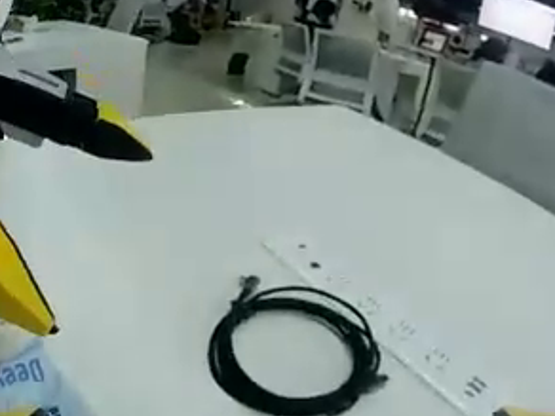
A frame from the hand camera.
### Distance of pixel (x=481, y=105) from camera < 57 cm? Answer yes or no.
No

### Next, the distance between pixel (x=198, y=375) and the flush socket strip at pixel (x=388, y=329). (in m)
Straight line: 0.172 m.

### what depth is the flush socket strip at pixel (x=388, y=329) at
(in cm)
I'd estimate 33.9 cm.

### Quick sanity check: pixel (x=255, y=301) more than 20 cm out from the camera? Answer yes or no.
Yes

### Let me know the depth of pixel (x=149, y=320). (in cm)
30.5 cm from the camera.

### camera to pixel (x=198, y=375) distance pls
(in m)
Depth: 0.267 m.

